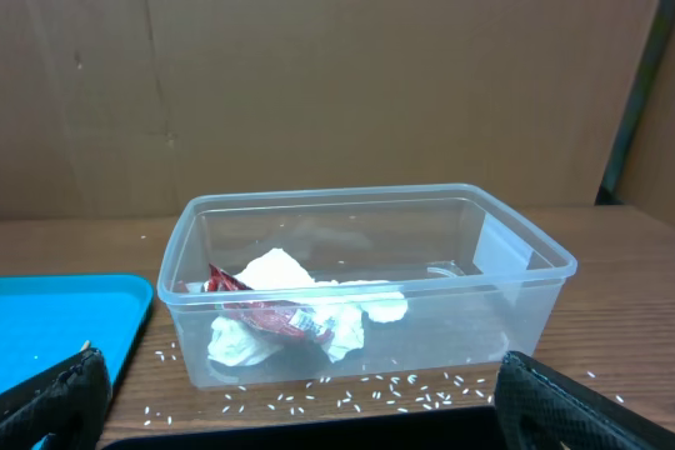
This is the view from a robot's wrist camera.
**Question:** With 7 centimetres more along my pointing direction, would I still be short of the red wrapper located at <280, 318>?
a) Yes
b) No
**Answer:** a

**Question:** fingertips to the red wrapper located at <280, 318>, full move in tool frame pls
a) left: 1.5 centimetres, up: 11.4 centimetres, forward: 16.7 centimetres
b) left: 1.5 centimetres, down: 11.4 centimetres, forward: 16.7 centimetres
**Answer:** b

